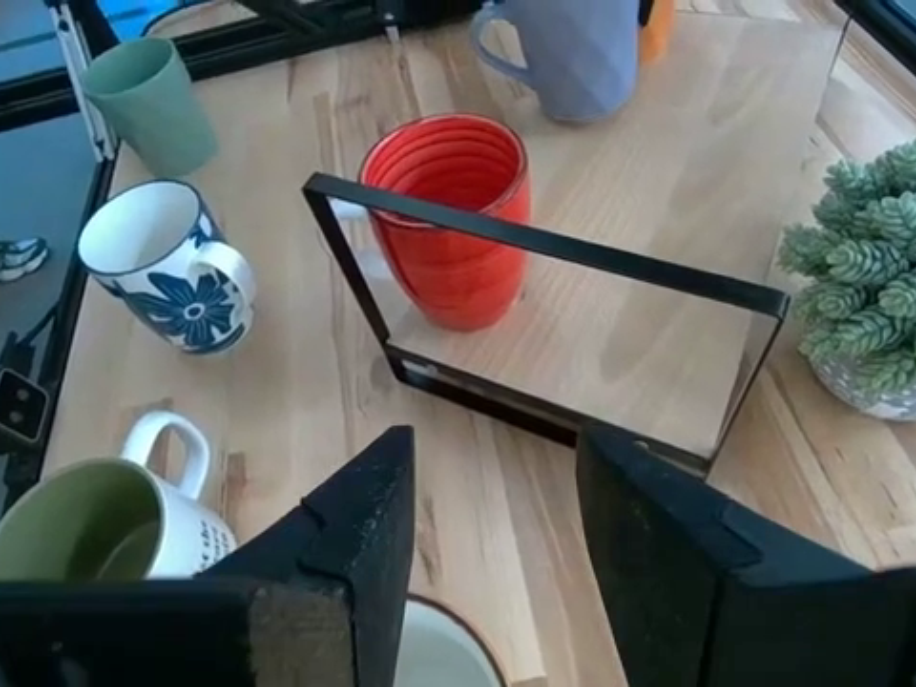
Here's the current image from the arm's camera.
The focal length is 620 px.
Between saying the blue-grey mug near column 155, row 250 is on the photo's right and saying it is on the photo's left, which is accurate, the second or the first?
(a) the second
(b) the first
(a) the second
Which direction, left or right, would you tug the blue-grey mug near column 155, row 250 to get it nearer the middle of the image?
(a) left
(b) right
(b) right
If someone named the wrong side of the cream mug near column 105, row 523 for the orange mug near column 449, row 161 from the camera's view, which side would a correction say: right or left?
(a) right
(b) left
(a) right
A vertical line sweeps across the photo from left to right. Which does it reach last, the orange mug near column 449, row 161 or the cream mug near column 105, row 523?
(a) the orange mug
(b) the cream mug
(a) the orange mug
